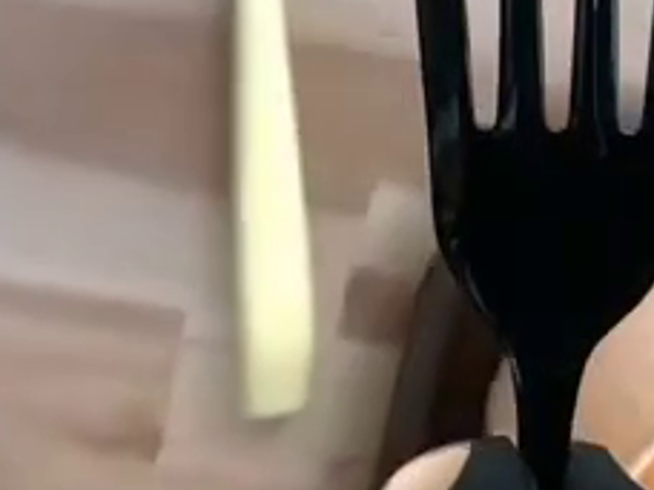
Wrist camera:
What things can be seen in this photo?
A black fork, a pale yellow strip-shaped object, some partly visible dark and orange items, and a wood-patterned surface.
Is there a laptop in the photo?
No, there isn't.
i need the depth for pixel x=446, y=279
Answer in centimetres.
Around 23.9 cm
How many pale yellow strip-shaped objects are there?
Just one.
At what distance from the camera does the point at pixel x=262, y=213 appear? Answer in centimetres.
Around 23.3 cm
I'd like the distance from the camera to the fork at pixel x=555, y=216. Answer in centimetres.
Around 9.3 cm
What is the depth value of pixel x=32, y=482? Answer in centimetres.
Around 25.7 cm
